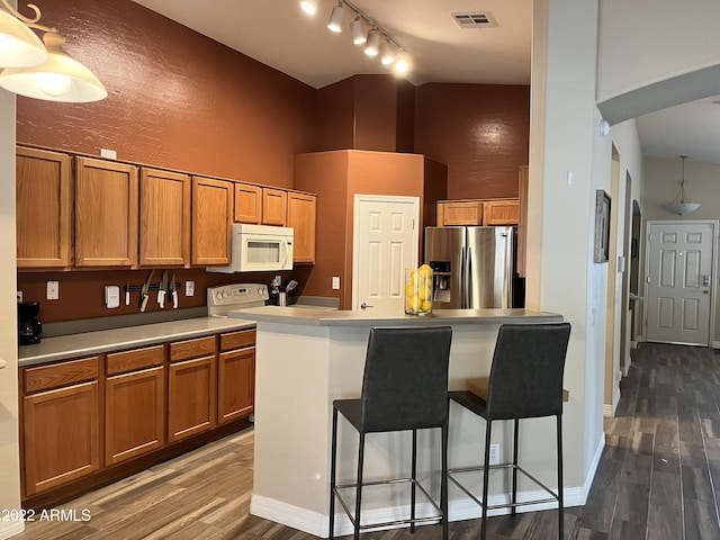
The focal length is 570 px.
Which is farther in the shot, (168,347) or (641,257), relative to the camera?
(641,257)

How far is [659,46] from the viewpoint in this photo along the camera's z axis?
3066mm

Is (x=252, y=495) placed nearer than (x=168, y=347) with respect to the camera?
Yes

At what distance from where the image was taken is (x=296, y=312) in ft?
9.88

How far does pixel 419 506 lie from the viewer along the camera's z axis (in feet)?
10.0

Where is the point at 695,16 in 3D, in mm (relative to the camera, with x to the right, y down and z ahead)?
(1765, -1333, 2980)

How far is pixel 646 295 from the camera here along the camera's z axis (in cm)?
952

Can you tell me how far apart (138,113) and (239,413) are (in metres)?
2.41

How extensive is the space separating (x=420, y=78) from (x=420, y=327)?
168 inches

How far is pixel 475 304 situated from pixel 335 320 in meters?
3.02

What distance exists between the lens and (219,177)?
502cm

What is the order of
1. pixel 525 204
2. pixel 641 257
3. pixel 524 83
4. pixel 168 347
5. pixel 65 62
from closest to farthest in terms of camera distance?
pixel 65 62 < pixel 168 347 < pixel 525 204 < pixel 524 83 < pixel 641 257

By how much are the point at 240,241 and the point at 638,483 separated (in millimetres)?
3379

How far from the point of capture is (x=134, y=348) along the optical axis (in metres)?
3.54

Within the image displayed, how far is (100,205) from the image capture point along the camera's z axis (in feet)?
11.8

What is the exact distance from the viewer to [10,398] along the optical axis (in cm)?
280

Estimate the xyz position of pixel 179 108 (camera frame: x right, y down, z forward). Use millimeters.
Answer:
(-1460, -1305, 4586)

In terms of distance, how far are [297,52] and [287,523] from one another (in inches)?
160

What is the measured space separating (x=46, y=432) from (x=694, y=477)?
158 inches

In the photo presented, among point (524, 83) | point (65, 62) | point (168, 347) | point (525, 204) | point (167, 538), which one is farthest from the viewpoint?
point (524, 83)

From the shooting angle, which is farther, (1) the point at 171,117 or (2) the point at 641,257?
(2) the point at 641,257

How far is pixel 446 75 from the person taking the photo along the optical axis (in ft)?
19.7

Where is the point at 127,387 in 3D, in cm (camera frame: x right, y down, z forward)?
(-143, 72, 349)
